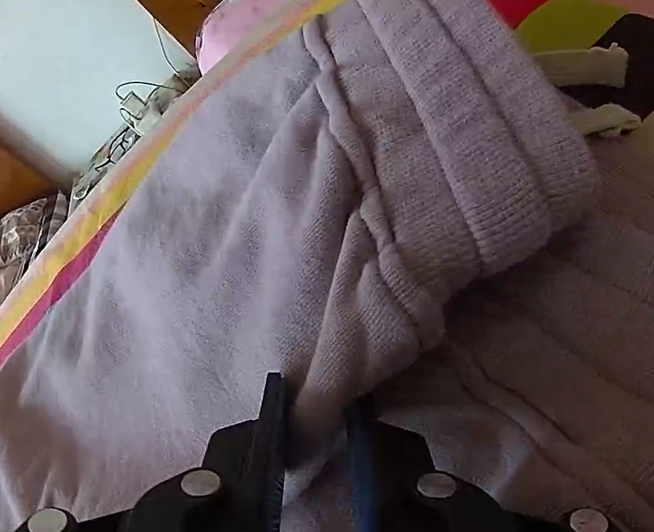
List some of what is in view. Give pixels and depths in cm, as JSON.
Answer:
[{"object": "pants", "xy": [182, 283], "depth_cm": 17.6}, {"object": "ribbed waistband", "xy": [454, 123], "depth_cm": 12.4}]

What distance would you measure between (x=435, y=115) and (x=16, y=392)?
26.6cm

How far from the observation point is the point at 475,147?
11.8cm

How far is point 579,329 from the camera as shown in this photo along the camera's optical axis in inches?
4.45

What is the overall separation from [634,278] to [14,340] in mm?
438

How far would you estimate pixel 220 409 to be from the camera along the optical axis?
0.143 metres

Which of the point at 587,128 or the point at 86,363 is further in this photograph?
the point at 86,363

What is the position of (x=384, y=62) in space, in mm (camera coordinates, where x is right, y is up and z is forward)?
(19, 65, 149)

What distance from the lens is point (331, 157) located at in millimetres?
137

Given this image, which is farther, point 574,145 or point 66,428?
point 66,428

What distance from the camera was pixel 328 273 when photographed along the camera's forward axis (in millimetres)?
126

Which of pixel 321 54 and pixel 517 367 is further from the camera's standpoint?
pixel 321 54

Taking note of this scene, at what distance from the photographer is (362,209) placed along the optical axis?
4.94 inches

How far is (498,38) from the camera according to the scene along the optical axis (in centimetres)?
12.8

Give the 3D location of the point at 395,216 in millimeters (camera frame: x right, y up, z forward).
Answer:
(17, 12, 121)

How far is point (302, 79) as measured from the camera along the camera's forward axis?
0.171 metres

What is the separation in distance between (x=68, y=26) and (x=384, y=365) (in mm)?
1548

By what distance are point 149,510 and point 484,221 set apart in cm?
9.3
